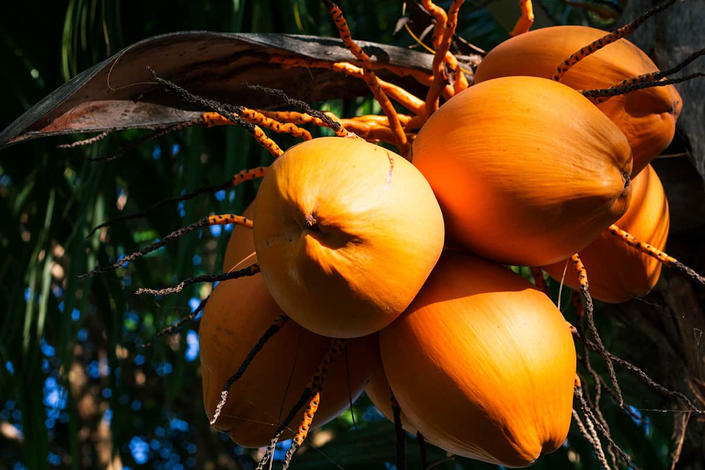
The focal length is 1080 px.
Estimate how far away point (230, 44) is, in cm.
111.8
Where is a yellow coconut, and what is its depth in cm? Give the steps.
Position in the image: (345, 235)
Endpoints: (331, 137), (359, 335)
Apparent size = sqrt((359 - 331)**2 + (335 - 137)**2) = 200 px
Actual size ~ 17.0 cm
Depth = focal length * actual size / apparent size = 1080 * 17.0 / 200 = 91.8 cm
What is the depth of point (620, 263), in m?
1.14
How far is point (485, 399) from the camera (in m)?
0.94
